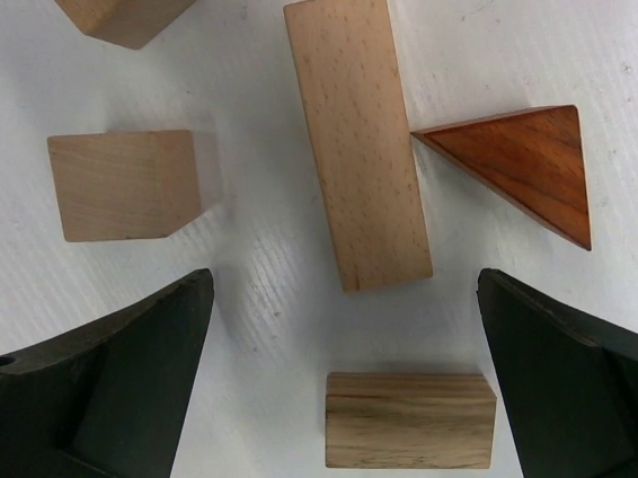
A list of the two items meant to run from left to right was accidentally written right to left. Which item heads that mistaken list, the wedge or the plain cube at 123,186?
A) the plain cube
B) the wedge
B
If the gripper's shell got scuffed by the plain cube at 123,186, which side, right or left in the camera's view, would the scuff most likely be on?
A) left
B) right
A
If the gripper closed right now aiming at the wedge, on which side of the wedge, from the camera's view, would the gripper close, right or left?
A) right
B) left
B
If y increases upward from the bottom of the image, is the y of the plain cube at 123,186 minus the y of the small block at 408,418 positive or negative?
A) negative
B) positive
B
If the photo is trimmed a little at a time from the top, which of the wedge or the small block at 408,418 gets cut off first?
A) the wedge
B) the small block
A
